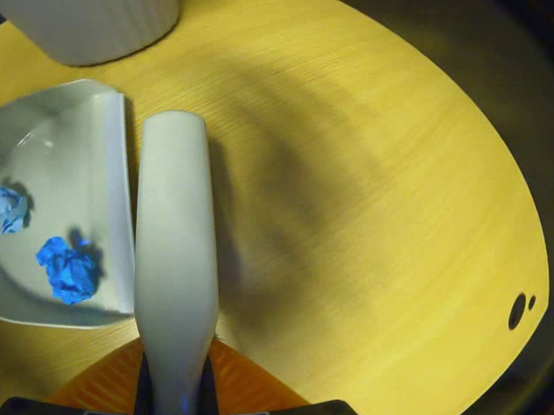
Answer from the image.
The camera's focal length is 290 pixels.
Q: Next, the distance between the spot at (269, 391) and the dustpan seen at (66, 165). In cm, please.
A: 20.3 cm
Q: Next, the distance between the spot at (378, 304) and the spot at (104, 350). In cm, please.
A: 20.4 cm
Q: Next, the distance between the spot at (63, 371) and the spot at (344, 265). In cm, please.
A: 23.6 cm
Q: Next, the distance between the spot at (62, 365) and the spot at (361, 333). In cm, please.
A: 23.2 cm
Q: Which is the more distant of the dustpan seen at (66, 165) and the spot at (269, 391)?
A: the dustpan seen at (66, 165)
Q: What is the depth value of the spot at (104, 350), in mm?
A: 147 mm
